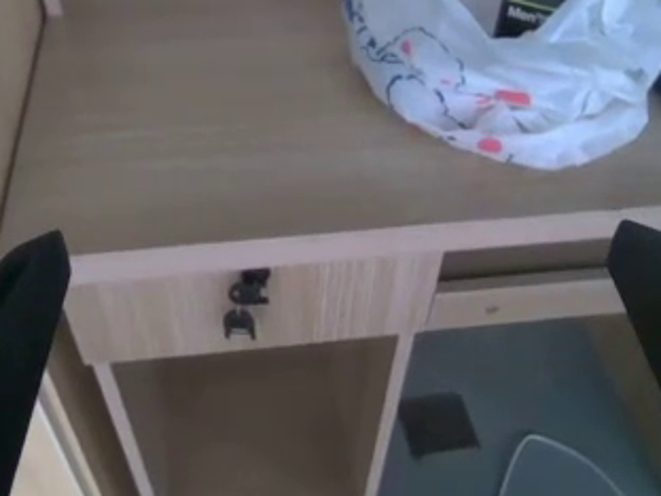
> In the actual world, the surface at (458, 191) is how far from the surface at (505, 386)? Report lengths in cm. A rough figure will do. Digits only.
79
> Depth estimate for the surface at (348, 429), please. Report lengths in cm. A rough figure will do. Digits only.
95
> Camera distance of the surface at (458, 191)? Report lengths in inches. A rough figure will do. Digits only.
21
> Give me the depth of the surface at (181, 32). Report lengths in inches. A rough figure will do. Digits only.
25
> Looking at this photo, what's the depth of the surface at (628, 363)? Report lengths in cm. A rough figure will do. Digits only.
117
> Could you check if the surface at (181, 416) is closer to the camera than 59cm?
No.
